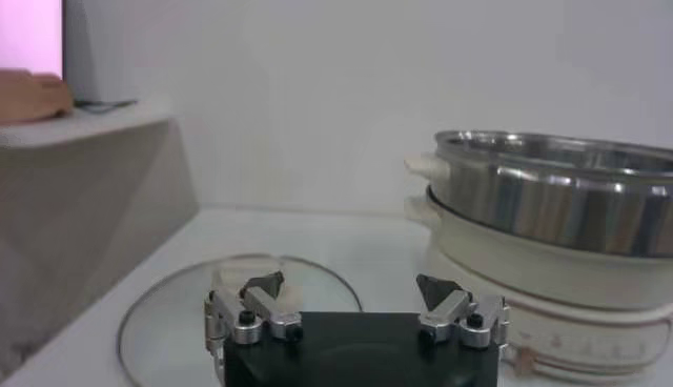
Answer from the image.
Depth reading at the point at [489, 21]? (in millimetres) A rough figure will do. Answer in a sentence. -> The distance between the lens and the point at [489, 21] is 645 millimetres.
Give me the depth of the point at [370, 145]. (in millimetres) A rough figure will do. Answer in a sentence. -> Looking through the camera, the point at [370, 145] is about 728 millimetres away.
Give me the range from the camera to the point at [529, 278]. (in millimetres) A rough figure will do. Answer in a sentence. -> The point at [529, 278] sits 332 millimetres from the camera.
